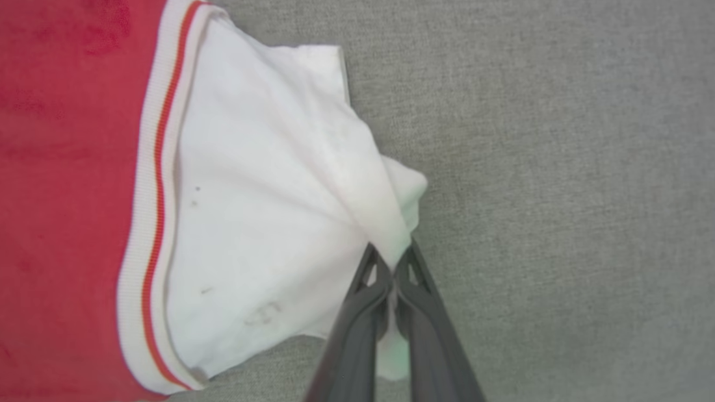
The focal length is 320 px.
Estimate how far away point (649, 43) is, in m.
0.14
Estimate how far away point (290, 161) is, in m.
0.12
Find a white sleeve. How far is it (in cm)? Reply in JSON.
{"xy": [265, 209], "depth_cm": 11.7}
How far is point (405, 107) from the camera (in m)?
0.13
